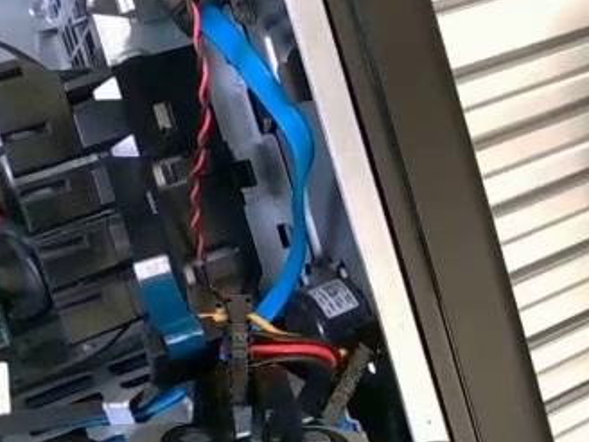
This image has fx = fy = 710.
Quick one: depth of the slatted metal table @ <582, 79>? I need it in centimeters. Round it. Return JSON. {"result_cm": 46}
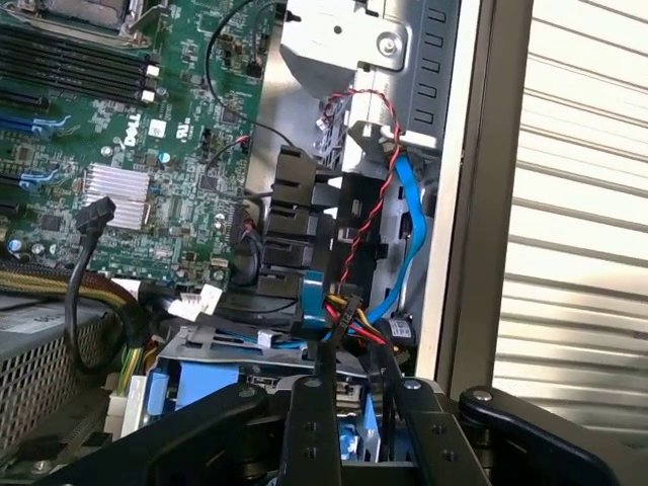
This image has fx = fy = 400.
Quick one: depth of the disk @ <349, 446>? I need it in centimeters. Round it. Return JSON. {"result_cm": 22}
